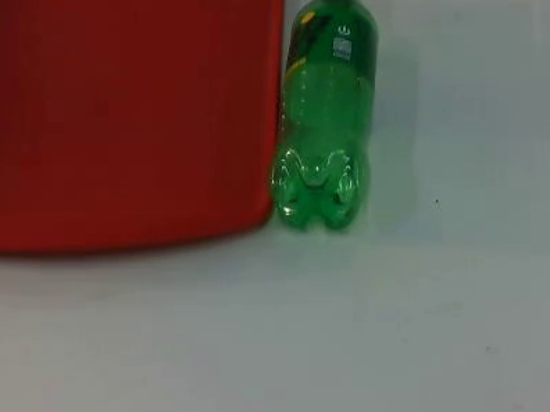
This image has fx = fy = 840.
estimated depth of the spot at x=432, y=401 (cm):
43
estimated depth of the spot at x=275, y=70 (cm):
62
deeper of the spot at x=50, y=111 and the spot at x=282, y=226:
spot at x=50, y=111
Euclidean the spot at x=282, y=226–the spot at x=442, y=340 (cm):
12
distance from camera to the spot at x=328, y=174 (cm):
48
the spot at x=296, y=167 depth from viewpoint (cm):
49
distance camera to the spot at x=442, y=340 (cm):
45
